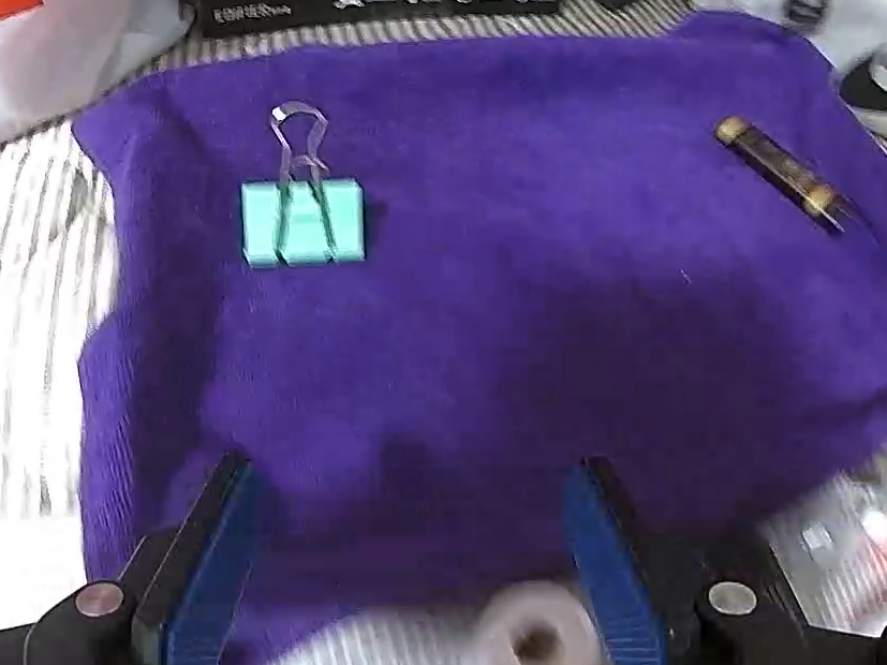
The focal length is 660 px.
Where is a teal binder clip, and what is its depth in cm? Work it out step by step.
Pixel: (304, 218)
Edges: (242, 187), (353, 180)
Apparent span = sqrt((353 - 242)**2 + (187 - 180)**2) = 111 px
True span ~ 4.0 cm
Depth = focal length * true span / apparent span = 660 * 4.0 / 111 = 23.8 cm
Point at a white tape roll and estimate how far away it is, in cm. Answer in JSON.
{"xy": [535, 653], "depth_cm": 14.3}
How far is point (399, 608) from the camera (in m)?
0.17
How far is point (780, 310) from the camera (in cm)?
23.5
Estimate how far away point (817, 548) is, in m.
0.18
